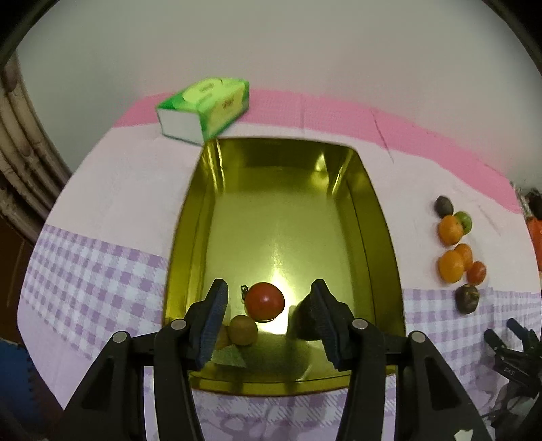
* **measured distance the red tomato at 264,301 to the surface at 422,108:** 52.7 cm
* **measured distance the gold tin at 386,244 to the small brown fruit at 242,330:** 13.8 cm
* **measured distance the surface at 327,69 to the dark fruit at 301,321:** 44.4 cm
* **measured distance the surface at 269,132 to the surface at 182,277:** 25.4 cm
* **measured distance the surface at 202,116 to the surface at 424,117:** 49.2 cm
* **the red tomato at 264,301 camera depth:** 15.3 cm
